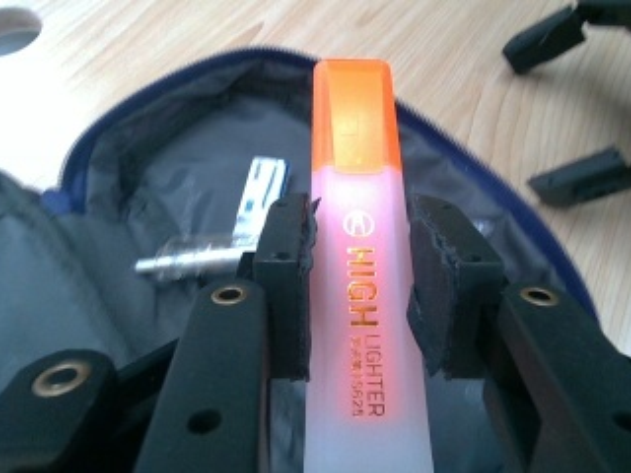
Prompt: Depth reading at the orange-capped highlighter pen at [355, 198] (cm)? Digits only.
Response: 11.1

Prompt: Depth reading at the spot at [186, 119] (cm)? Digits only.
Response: 21.8

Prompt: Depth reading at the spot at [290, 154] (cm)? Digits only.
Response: 20.9

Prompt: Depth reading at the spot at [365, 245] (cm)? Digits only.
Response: 10.4

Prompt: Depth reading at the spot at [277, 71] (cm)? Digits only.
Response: 20.4

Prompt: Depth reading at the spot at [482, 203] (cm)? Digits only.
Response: 18.6

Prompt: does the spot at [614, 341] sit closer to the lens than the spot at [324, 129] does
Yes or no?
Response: No.

